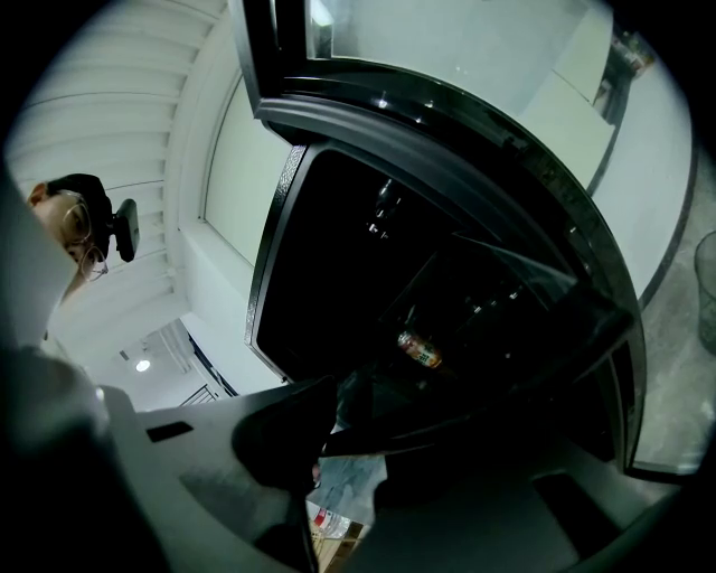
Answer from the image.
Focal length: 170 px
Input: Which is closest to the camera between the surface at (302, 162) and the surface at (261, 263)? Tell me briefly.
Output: Pretty sure it's the surface at (302, 162).
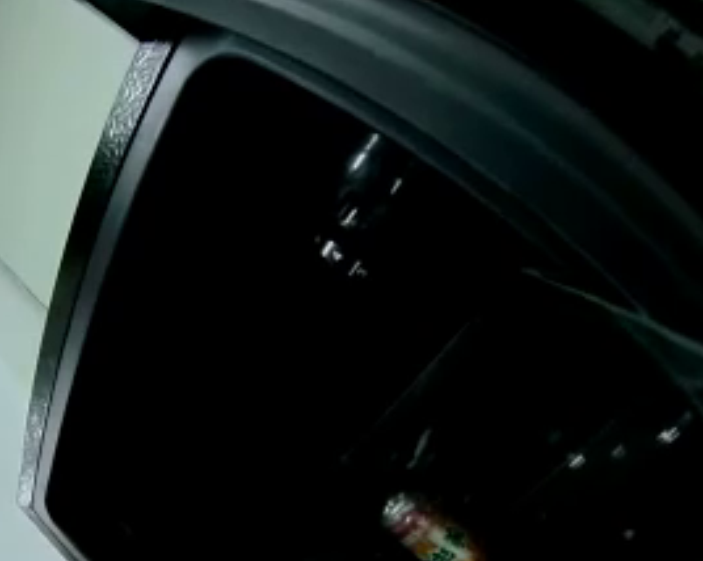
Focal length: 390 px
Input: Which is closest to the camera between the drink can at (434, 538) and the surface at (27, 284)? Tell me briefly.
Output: Pretty sure it's the drink can at (434, 538).
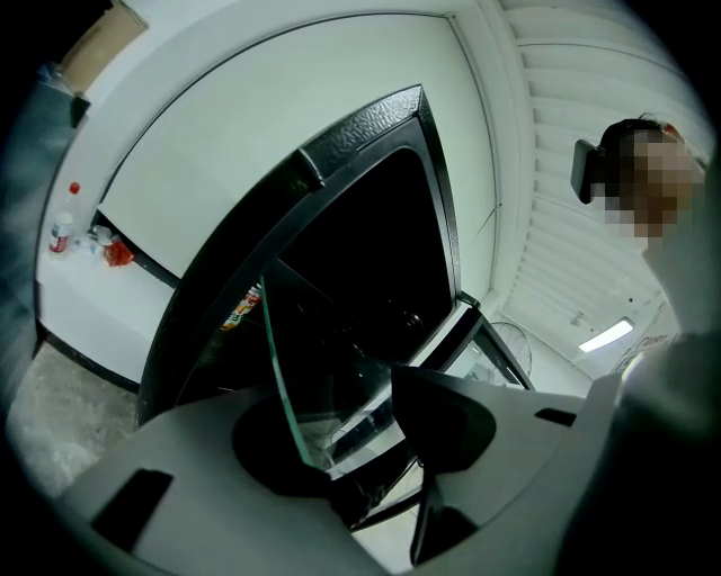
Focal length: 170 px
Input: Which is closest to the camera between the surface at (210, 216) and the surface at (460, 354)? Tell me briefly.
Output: Pretty sure it's the surface at (460, 354).
